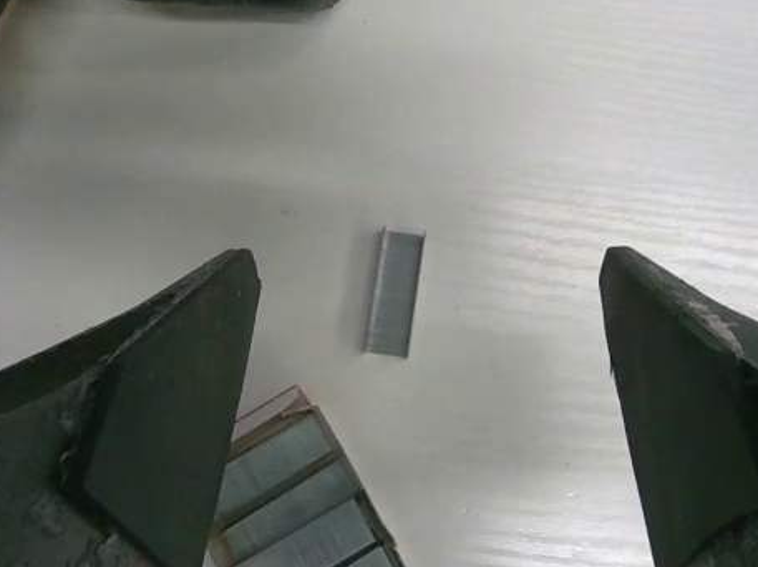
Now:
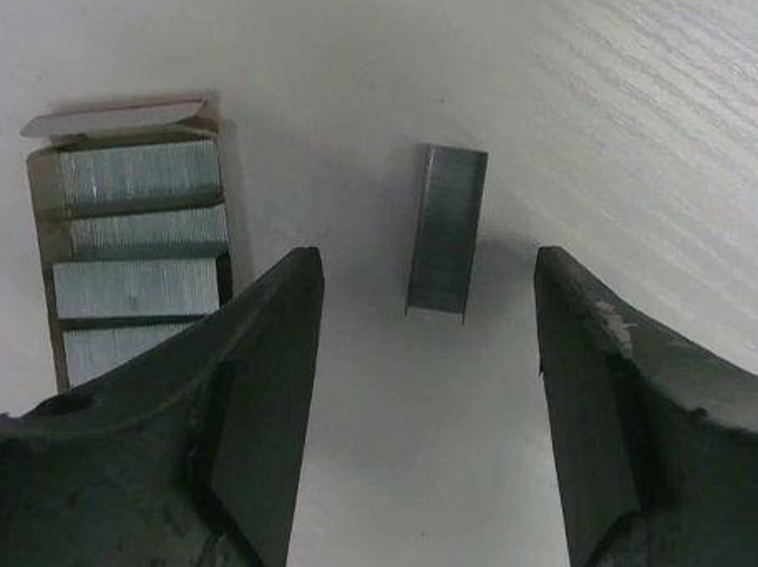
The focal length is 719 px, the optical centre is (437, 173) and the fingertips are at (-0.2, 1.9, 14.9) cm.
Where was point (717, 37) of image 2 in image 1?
[606, 185]
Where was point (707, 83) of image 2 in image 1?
[615, 215]
